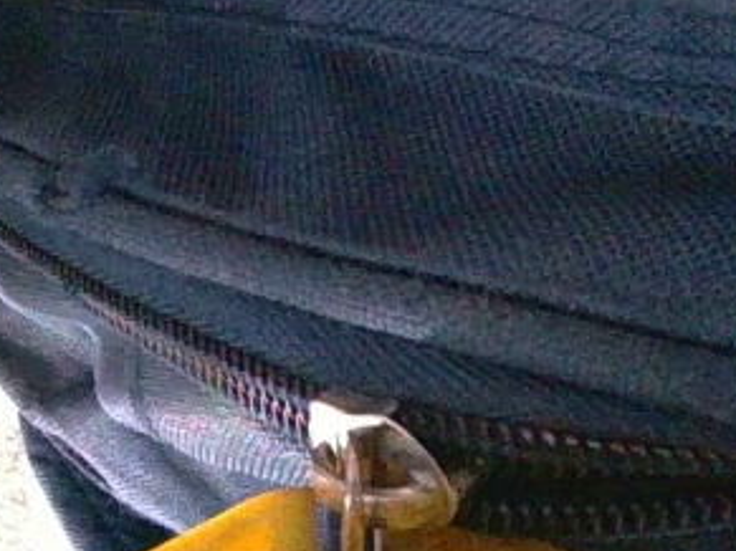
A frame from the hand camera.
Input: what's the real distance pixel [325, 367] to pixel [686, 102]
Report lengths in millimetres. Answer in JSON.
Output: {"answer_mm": 37}
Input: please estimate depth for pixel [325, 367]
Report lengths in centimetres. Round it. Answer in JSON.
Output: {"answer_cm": 9}
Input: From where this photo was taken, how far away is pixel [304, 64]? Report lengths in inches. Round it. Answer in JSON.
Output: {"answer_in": 4}
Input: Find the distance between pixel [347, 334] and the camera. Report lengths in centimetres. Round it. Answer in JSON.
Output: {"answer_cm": 9}
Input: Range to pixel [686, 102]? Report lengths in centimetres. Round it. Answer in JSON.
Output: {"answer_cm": 8}
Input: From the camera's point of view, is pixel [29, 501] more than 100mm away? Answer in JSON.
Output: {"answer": true}
